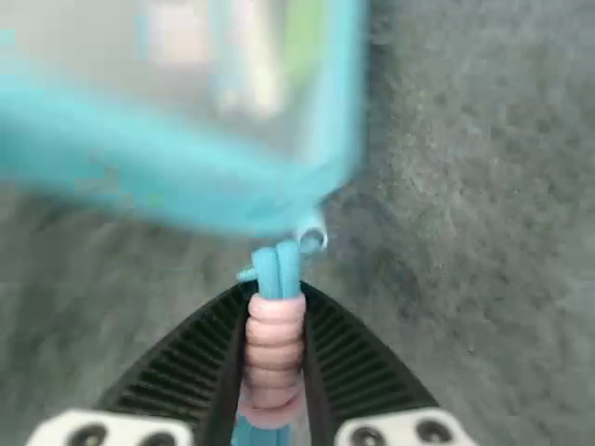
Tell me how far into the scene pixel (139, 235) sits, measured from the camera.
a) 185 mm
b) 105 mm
a
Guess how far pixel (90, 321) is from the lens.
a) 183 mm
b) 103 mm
a
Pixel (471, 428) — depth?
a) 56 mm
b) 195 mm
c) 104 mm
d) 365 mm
b
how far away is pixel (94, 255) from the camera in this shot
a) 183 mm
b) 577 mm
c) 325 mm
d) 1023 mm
a
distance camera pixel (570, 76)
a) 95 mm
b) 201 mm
b
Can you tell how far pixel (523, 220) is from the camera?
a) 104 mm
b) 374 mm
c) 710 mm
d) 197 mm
d
